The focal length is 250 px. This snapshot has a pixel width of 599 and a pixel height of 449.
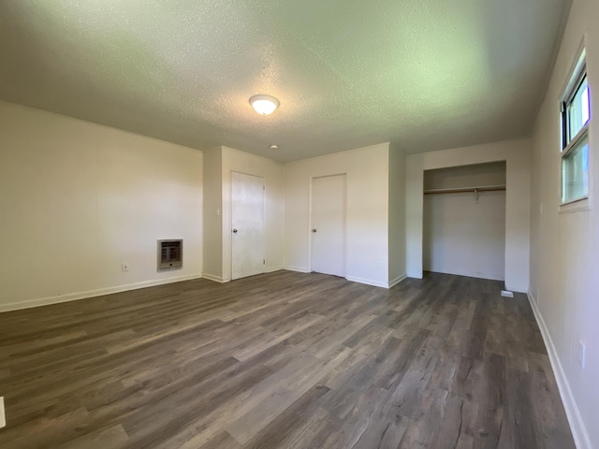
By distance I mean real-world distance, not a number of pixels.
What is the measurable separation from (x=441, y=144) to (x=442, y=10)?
3.24 meters

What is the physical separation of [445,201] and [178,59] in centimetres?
553

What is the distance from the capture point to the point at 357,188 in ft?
15.7

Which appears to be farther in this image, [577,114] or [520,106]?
[520,106]

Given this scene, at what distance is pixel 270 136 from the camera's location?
4098 millimetres

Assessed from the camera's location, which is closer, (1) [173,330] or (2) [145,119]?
(1) [173,330]

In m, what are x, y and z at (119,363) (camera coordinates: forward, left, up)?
(2.03, 1.45, -1.12)

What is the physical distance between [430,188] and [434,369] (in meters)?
4.66

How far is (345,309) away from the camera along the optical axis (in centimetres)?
332

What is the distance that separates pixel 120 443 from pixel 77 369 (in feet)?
3.42

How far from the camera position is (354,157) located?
4832mm

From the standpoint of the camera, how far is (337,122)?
350 cm

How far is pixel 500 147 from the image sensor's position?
4289 mm

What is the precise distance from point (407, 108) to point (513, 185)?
2608mm

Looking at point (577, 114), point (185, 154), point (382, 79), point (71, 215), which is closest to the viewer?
point (577, 114)

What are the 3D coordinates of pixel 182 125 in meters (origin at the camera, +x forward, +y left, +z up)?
(3.69, 1.70, 1.44)

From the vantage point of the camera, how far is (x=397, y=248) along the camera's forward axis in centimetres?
480

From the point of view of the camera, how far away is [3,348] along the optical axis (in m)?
2.24

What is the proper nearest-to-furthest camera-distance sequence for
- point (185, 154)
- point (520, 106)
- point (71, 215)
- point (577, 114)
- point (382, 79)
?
point (577, 114), point (382, 79), point (520, 106), point (71, 215), point (185, 154)

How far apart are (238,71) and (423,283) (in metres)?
4.47

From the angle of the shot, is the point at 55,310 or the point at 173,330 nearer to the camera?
the point at 173,330

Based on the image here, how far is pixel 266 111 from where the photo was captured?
2.88 meters

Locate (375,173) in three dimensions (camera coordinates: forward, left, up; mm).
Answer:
(4531, -1370, 916)
